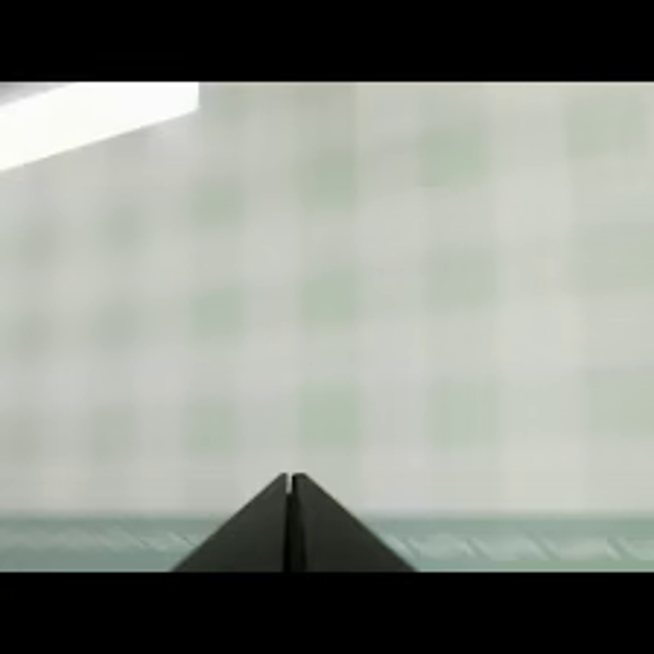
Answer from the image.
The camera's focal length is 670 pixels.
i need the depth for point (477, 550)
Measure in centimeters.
36.9

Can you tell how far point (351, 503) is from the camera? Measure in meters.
0.403

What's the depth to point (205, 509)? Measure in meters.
0.445

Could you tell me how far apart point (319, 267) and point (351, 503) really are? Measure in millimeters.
154

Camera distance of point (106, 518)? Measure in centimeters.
48.0

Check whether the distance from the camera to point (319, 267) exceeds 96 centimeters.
No.

